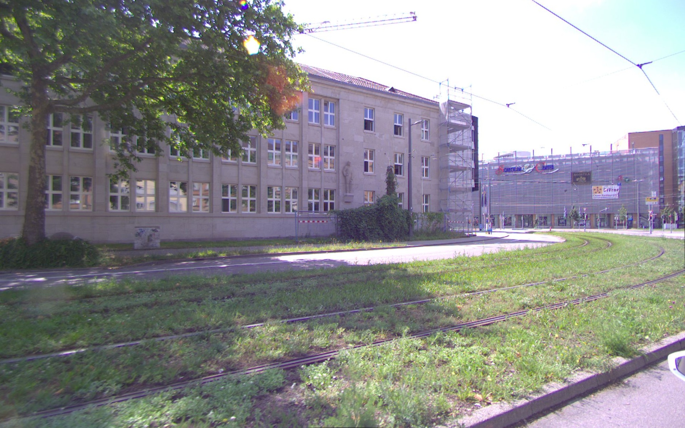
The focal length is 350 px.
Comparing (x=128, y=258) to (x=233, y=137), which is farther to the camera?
(x=233, y=137)

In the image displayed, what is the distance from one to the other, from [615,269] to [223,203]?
27.4m

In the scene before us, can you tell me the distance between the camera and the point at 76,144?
25094 mm

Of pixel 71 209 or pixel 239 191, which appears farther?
pixel 239 191

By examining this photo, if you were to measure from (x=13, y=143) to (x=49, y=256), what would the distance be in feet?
39.2

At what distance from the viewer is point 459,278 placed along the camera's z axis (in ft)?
27.0

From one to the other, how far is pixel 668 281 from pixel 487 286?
445 cm

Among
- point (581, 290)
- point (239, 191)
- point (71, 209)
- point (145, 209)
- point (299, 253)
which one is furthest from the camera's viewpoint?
point (239, 191)

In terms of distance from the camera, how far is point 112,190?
21.5 m

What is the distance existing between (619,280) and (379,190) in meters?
23.6

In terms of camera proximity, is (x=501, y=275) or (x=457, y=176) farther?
(x=457, y=176)

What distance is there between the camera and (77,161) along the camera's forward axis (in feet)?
67.3

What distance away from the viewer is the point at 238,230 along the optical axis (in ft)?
81.4

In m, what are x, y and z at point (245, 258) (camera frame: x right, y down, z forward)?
(-3.99, 1.59, 14.10)

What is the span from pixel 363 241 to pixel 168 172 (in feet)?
44.7

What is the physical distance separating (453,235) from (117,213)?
81.7 feet

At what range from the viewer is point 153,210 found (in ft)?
72.6

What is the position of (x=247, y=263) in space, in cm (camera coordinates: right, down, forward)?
(-347, 159, 1243)

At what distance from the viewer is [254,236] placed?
25.1 m

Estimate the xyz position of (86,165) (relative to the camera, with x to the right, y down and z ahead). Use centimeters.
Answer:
(-1525, -289, 2075)

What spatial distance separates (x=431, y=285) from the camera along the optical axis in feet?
23.6

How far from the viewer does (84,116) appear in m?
18.6

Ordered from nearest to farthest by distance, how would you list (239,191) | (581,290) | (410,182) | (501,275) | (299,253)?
(581,290) < (501,275) < (299,253) < (239,191) < (410,182)
